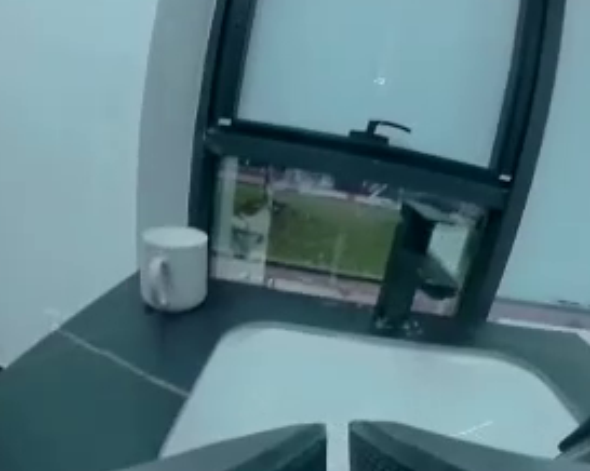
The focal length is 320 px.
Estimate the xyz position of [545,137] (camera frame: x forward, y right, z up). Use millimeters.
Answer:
(990, 924, 389)

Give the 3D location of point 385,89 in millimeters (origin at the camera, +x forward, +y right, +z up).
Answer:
(1025, 294, 496)

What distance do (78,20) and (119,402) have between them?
92.6 centimetres

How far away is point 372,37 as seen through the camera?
3.248ft

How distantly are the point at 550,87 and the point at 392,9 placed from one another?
618 millimetres

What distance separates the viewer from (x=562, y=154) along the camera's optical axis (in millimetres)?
999

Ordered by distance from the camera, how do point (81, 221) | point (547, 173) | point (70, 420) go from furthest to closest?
1. point (547, 173)
2. point (81, 221)
3. point (70, 420)

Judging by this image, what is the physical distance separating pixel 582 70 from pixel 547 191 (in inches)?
20.36

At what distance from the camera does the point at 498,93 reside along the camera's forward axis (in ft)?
3.22

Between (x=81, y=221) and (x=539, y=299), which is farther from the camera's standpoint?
(x=539, y=299)

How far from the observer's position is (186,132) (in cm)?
100.2

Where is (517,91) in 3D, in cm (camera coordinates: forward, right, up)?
(94.2, 76.2, 52.4)

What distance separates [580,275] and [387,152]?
1.05 meters

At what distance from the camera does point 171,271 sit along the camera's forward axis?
43.8 cm

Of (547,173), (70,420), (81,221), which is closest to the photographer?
(70,420)

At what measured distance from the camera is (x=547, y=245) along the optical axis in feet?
3.58

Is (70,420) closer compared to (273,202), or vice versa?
(70,420)

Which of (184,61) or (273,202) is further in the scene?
(273,202)

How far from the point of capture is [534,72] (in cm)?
90.0

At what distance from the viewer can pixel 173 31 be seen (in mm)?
775

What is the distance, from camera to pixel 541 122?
36.45 inches

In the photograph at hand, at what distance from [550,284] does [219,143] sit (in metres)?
1.42

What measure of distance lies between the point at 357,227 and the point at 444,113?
19.99 inches
